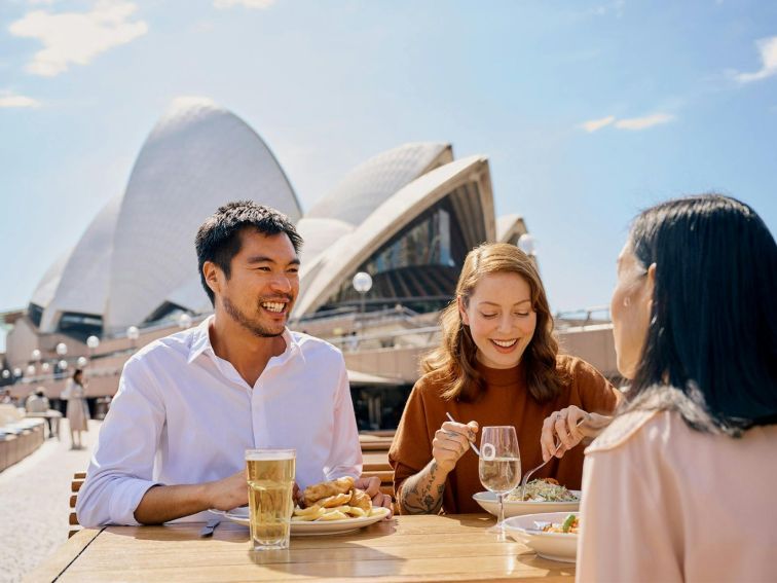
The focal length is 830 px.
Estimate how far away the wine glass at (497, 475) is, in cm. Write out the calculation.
Edge pixels: (501, 426), (501, 538)
Physical size: about 23.4 cm
Size in pixels = 538 - 426 = 112 px
Depth = focal length * physical size / size in pixels = 830 * 23.4 / 112 = 173.4 cm
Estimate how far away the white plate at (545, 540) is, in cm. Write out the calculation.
Edge pixels: (504, 529), (577, 529)
Physical size: about 12.7 cm
Size in pixels = 577 - 504 = 73 px
Depth = focal length * physical size / size in pixels = 830 * 12.7 / 73 = 144.4 cm
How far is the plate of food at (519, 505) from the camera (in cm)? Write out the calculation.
Edge pixels: (477, 504), (579, 503)
Physical size: about 23.2 cm
Size in pixels = sqrt((579 - 477)^2 + (504 - 503)^2) = 102 px
Depth = focal length * physical size / size in pixels = 830 * 23.2 / 102 = 188.8 cm
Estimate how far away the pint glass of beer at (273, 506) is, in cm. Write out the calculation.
Edge pixels: (270, 449), (270, 550)
Physical size: about 18.9 cm
Size in pixels = 550 - 449 = 101 px
Depth = focal length * physical size / size in pixels = 830 * 18.9 / 101 = 155.3 cm
